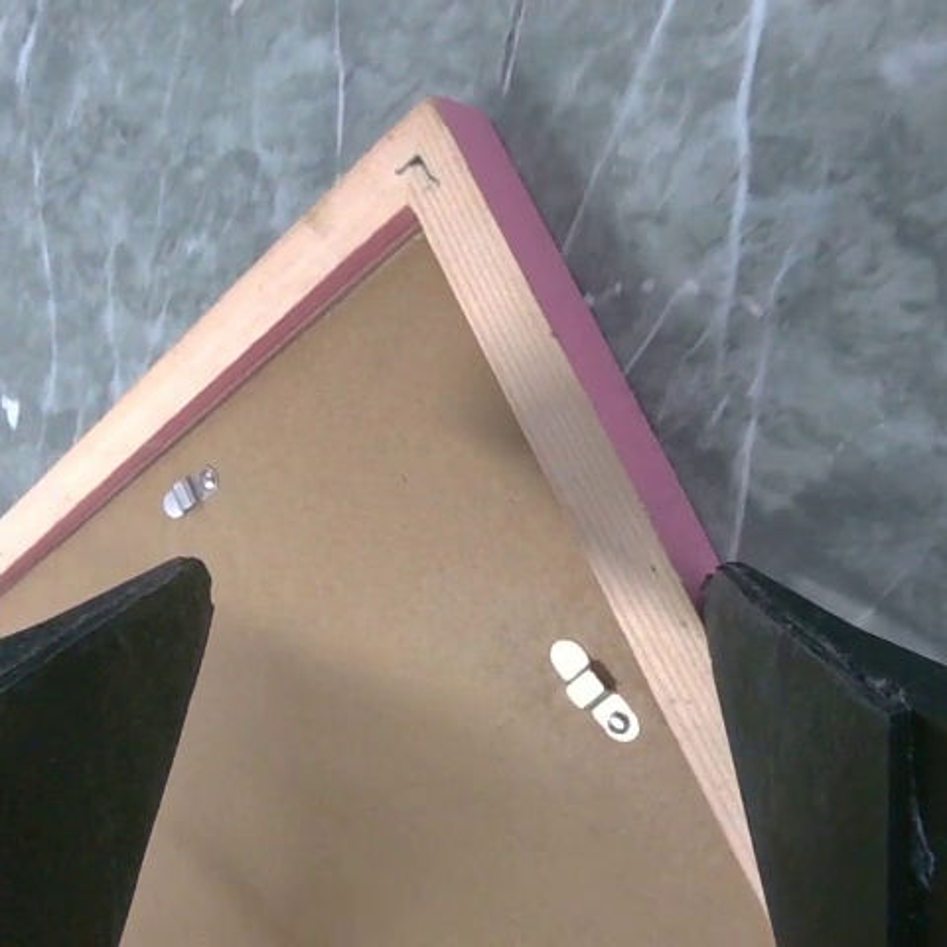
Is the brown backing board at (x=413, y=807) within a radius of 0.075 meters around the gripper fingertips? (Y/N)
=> N
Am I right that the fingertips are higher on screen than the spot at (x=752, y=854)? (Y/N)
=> Y
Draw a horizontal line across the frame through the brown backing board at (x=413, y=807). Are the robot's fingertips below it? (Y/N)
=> N
